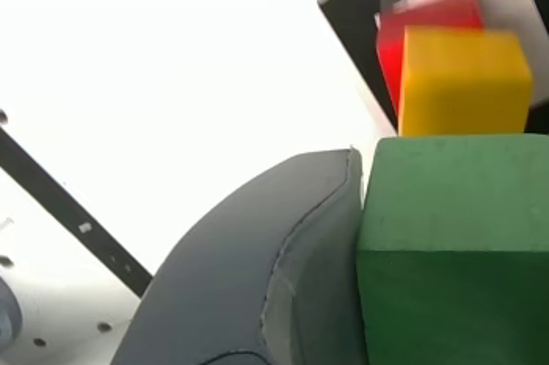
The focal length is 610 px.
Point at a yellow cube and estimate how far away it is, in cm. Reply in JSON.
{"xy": [466, 79], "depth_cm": 19.2}
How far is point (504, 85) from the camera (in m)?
0.19
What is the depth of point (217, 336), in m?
0.08
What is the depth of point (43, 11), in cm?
26.7
